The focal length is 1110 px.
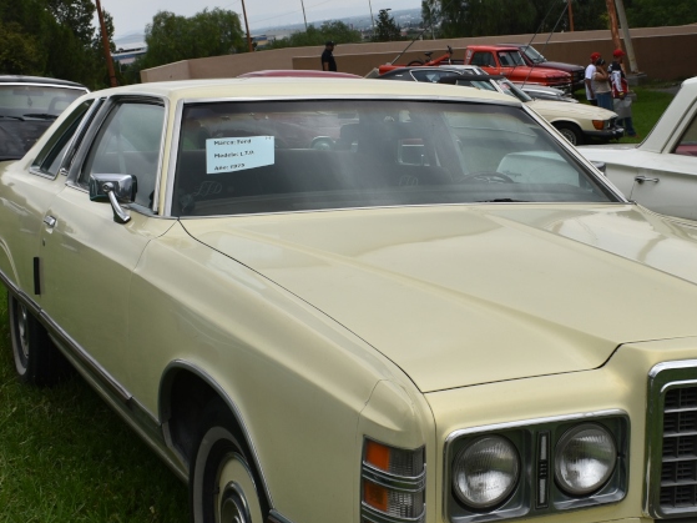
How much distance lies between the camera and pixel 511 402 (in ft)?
7.11

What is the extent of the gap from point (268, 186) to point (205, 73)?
42.4 metres

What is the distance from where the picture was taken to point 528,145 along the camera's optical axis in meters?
4.13

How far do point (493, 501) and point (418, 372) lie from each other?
297 millimetres

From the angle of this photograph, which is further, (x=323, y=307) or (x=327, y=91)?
(x=327, y=91)

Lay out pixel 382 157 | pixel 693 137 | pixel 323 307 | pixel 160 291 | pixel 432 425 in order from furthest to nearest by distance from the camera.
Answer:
1. pixel 693 137
2. pixel 382 157
3. pixel 160 291
4. pixel 323 307
5. pixel 432 425

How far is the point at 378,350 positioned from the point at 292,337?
0.27 m

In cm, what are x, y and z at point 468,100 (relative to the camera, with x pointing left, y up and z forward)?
(-46, 62, 422)

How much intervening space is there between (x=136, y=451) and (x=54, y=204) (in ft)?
3.47

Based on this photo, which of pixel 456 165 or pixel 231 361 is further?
pixel 456 165

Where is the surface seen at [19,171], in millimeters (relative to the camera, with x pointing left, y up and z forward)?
(1600, 440, 5667)

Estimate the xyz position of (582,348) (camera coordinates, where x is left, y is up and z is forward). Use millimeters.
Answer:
(-504, -188, 2341)

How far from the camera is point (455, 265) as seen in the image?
297 cm

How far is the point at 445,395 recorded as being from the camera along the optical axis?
2.15m

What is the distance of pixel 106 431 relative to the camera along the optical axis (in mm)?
4797

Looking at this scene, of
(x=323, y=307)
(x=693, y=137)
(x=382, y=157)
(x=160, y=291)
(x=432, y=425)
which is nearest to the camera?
(x=432, y=425)

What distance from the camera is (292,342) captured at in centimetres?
251

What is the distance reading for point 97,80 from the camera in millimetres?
76341

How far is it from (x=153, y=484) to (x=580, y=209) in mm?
1873

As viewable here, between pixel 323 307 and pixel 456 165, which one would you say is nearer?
pixel 323 307

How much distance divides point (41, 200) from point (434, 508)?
10.5 ft

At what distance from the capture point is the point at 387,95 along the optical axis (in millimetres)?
4077

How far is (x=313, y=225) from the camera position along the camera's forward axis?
346 centimetres
